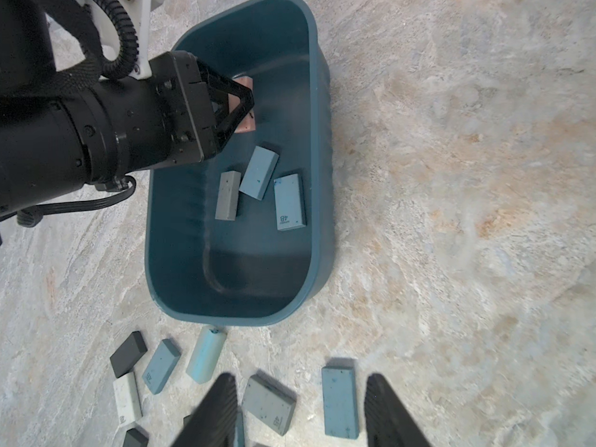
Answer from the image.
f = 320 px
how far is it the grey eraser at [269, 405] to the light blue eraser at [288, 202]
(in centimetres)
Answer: About 15.9 centimetres.
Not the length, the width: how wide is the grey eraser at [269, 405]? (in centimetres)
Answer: About 2.8 centimetres.
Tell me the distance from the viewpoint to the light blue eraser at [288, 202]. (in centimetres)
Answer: About 28.5 centimetres.
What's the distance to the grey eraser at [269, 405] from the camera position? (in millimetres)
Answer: About 266 millimetres.
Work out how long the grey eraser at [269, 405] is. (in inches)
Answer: About 1.8 inches.
